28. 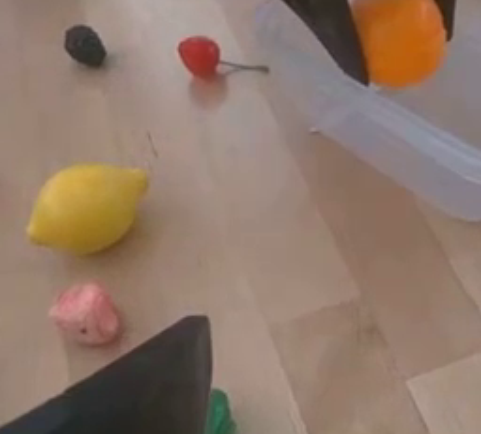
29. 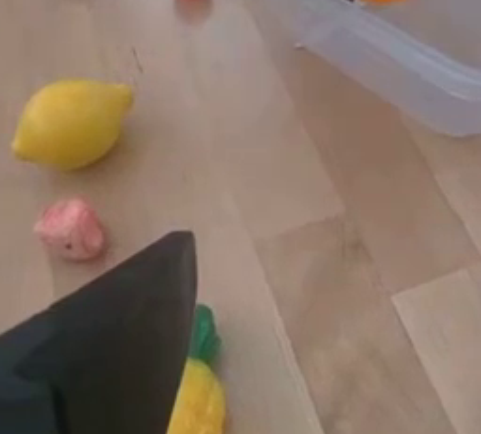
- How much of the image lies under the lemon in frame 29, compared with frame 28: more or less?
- more
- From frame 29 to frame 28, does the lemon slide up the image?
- no
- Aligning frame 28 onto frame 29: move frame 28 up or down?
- up
